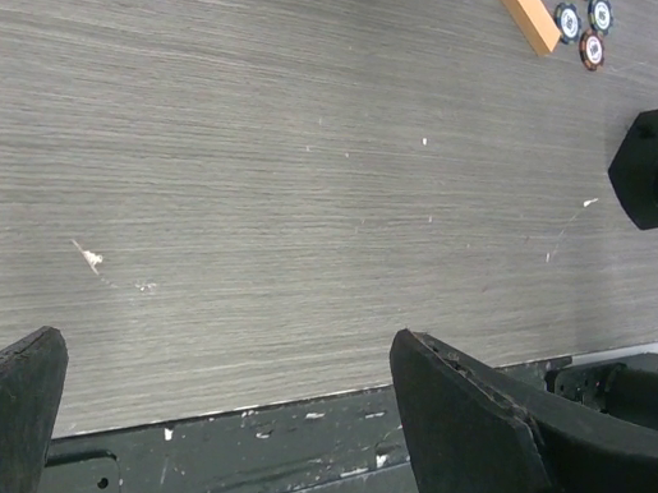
camera depth of the spot at (30, 382) (cm):
11
farther-by the spot at (447, 157) vs the spot at (438, 413) (cm):
35
the spot at (441, 119) depth from viewpoint (cm):
47
depth to the spot at (436, 410) (cm):
12
real distance the spot at (436, 410) to the spot at (447, 157) (cm):
37
range to the spot at (512, 174) (cm):
52
spatial distance the spot at (438, 413) to the spot at (512, 174) (cm):
44
